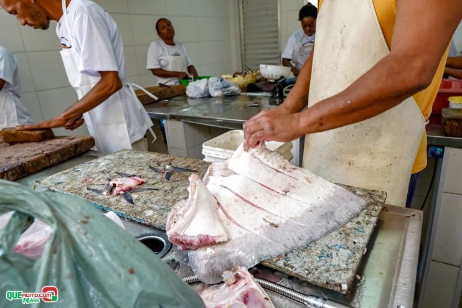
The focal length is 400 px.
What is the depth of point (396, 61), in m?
0.895
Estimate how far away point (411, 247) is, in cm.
87.6
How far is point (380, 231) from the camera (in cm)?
93.5
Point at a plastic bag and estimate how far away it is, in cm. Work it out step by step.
Location: (222, 88)
Endpoints: (208, 85), (240, 91)
Size in the image = sqrt((240 - 208)^2 + (91 - 85)^2) = 33 px
Real size ≈ 20.4 cm
Distance = focal length * real size / size in the image = 400 * 20.4 / 33 = 247.3 cm
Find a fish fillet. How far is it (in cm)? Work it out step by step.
Location: (268, 210)
Endpoints: (189, 251), (342, 188)
Size in the image = sqrt((342 - 189)^2 + (251 - 188)^2) = 165 px
Real size ≈ 38.8 cm
Distance = focal length * real size / size in the image = 400 * 38.8 / 165 = 94.1 cm
